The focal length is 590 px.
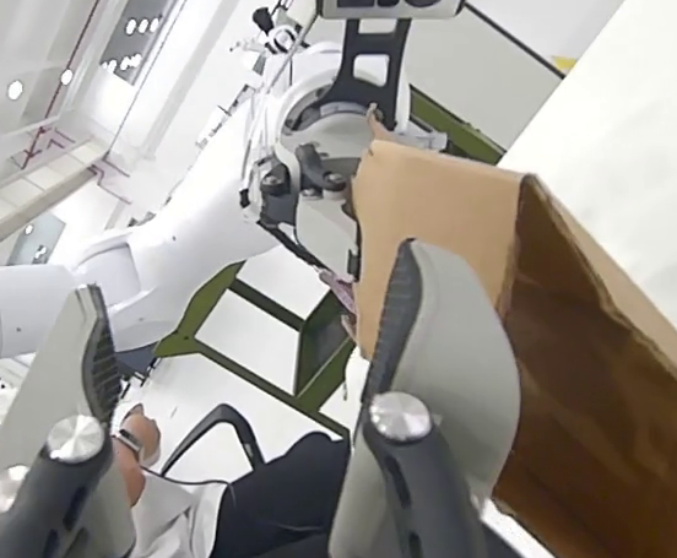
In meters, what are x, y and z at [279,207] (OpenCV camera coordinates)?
(-0.030, -0.036, 0.284)

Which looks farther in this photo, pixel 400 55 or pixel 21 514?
pixel 400 55

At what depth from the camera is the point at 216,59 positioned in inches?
237.52

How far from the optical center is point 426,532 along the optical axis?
0.240 ft

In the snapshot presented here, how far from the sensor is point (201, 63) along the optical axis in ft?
19.964

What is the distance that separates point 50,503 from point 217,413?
1.049 m

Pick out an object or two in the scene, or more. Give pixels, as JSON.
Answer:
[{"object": "carton", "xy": [595, 402]}]

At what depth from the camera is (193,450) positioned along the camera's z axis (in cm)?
113.6

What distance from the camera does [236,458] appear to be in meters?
1.121

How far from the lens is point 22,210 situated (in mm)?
6174

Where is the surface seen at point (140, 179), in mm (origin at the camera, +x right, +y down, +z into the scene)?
(-2214, -1136, 6291)

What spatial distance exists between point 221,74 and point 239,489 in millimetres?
5810

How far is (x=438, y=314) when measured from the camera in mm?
97

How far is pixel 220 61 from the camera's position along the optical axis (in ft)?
19.772

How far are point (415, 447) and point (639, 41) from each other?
54.3cm

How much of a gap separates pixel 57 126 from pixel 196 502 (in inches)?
269.65
